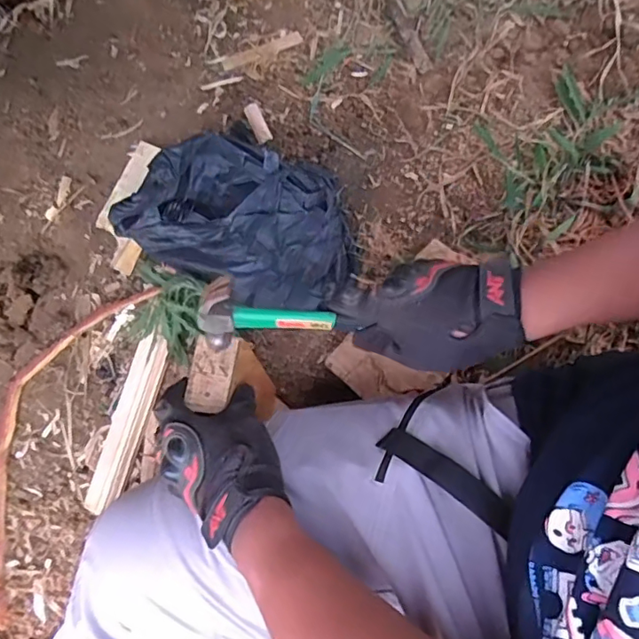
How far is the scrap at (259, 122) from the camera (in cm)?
69.9
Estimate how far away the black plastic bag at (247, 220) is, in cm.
66.2
